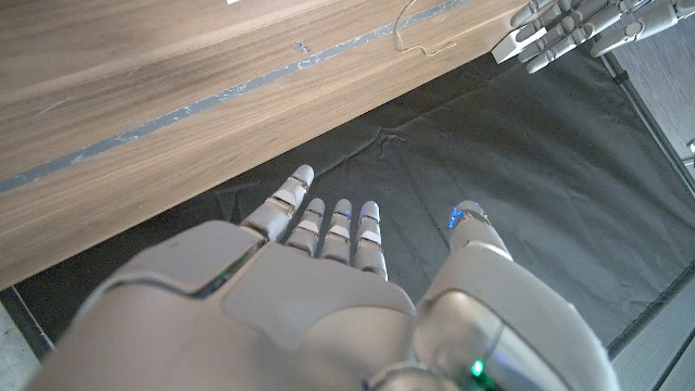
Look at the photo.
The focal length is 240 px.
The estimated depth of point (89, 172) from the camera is 28.0 centimeters.
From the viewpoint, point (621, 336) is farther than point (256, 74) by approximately 35.8 centimeters.
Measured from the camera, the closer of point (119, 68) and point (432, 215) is point (119, 68).
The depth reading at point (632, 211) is 70.7 centimeters.
